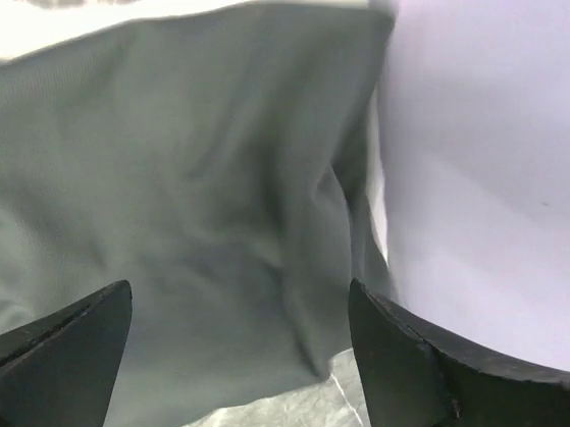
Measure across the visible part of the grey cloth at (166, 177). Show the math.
Actual span: about 23.2 cm
Edges: (129, 23), (221, 406)
Span in pixels = sqrt((221 - 129)^2 + (406 - 23)^2) = 394 px
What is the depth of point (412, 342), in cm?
8.9
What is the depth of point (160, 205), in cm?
21.4
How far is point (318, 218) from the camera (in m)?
0.230
